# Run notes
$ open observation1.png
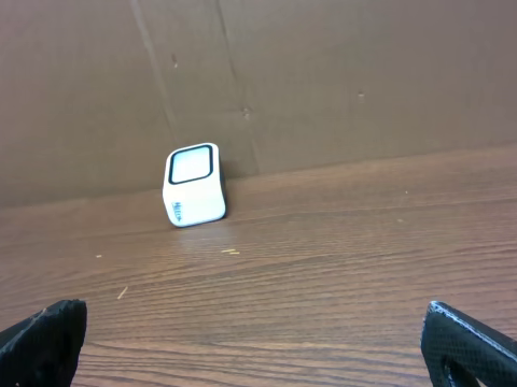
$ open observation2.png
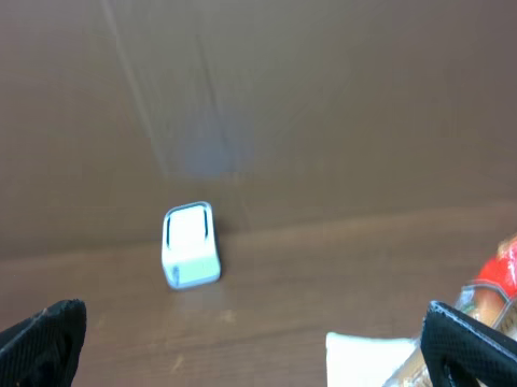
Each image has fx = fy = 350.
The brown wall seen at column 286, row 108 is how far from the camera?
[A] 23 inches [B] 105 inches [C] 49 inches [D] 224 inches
[A] 23 inches

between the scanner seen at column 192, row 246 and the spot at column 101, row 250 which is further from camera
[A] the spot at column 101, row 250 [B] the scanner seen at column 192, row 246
[A] the spot at column 101, row 250

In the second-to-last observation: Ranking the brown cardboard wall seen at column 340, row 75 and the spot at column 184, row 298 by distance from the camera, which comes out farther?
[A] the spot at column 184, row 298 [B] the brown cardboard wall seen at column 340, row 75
[B] the brown cardboard wall seen at column 340, row 75

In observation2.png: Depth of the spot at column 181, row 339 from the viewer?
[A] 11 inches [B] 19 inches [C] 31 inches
[B] 19 inches

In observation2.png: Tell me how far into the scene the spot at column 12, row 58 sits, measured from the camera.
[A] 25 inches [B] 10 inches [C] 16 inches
[A] 25 inches

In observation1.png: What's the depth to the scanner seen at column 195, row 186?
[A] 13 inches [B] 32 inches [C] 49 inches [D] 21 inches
[D] 21 inches

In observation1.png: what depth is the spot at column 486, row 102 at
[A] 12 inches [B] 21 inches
[B] 21 inches

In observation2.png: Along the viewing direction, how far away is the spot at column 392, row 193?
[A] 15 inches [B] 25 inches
[B] 25 inches

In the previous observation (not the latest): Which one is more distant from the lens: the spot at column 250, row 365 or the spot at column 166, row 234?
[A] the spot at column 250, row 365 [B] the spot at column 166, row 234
[B] the spot at column 166, row 234

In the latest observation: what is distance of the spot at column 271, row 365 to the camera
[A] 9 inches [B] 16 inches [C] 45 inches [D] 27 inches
[B] 16 inches

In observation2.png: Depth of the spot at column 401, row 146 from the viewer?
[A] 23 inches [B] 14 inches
[A] 23 inches

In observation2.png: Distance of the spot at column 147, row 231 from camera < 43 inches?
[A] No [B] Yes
[B] Yes

